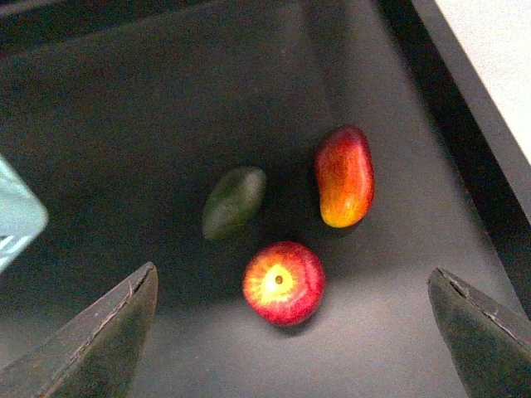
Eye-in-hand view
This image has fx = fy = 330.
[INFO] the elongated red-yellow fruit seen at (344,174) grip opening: 6.1 centimetres
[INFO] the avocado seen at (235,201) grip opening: 5.2 centimetres
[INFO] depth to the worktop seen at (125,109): 50.6 centimetres
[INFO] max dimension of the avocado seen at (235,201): 9.8 centimetres
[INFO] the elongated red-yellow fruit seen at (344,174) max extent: 11.2 centimetres
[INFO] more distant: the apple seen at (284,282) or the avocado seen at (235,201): the avocado
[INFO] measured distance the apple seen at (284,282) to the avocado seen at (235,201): 10.8 centimetres
